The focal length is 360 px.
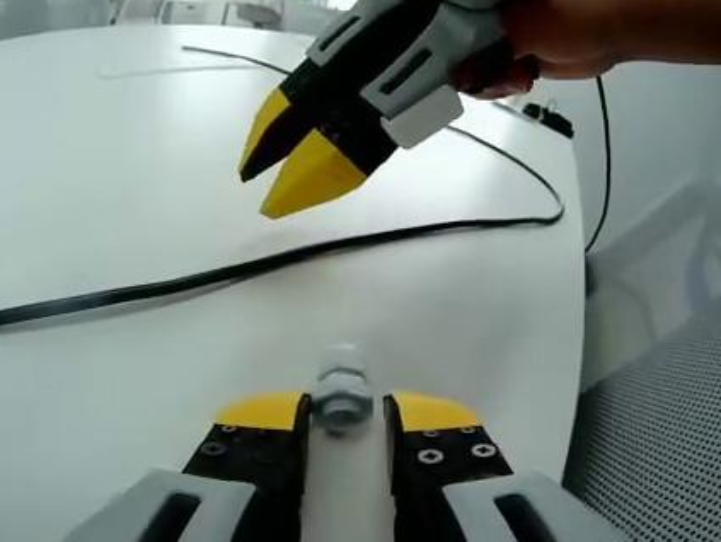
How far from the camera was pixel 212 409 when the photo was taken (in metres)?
0.118

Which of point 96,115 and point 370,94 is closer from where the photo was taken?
point 370,94

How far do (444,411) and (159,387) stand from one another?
10.0cm

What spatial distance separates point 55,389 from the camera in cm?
9.3

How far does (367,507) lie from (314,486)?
0.066ft

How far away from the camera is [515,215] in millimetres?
359

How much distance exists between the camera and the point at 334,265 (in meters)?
0.205

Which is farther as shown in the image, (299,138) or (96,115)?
(96,115)

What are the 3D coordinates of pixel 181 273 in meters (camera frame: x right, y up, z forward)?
(-0.087, -0.003, 0.161)

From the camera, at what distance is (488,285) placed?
0.240 meters

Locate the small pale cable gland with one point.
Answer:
(340, 387)

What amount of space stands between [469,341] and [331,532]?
12.6 centimetres

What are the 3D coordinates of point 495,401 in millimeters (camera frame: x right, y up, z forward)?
(67, -66, 163)

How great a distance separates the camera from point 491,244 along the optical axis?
28.7 centimetres

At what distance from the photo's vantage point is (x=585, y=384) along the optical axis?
0.216 meters

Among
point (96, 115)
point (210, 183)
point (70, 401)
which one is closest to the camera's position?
point (70, 401)

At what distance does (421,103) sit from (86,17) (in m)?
1.126

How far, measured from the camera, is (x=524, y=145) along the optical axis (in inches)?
28.84
